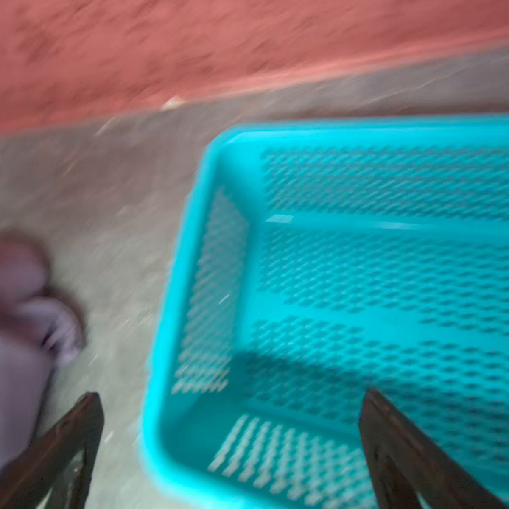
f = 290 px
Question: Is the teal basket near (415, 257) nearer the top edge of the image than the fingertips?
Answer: Yes.

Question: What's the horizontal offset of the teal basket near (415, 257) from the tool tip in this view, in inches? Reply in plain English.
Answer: To line the gripper up with the teal basket near (415, 257), it needs to move 7 inches right.

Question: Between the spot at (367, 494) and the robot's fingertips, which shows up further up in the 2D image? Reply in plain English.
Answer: In the 2D image, the robot's fingertips appear further up.

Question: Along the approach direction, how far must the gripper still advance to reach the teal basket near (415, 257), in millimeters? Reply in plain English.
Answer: Along where the gripper points, the separation between its tips and the teal basket near (415, 257) is 191 millimeters.

